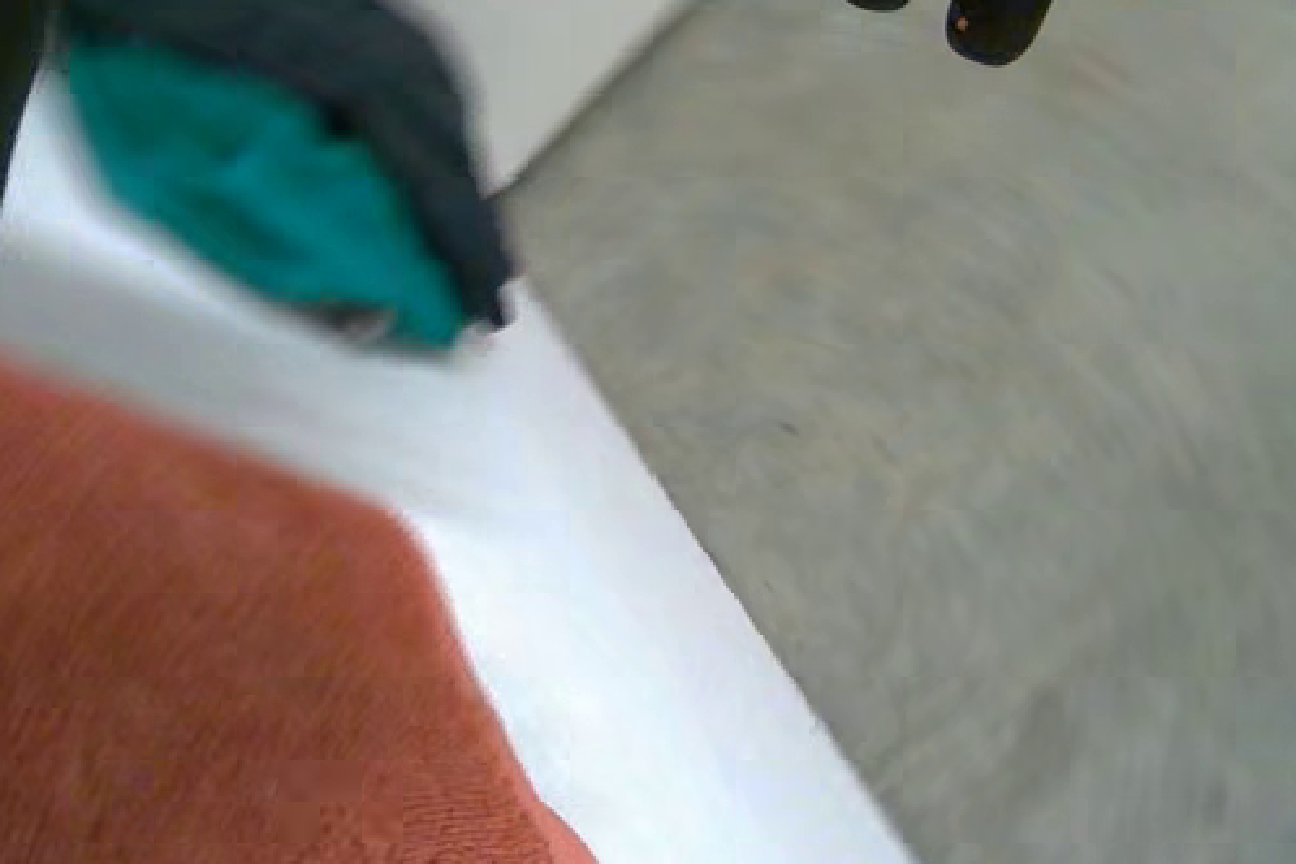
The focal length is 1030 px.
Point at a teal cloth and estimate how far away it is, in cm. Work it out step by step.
Pixel: (209, 152)
Edge pixels: (68, 61), (462, 314)
Span in the image = √((462 − 68)² + (314 − 61)²) = 468 px
Physical span ≈ 22.5 cm
Depth = focal length × physical span / span in the image = 1030 × 22.5 / 468 = 49.5 cm
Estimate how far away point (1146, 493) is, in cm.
58.1
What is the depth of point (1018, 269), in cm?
66.4
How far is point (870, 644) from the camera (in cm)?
63.9
